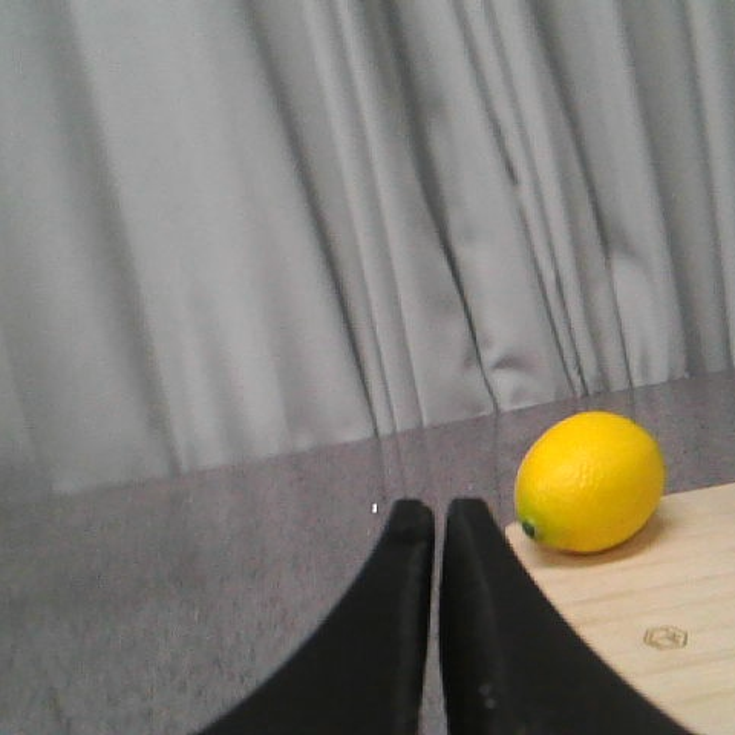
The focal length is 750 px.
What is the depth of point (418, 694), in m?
0.068
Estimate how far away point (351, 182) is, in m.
0.708
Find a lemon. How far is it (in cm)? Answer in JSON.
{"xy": [590, 475], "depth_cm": 36.4}
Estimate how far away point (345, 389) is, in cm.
74.1
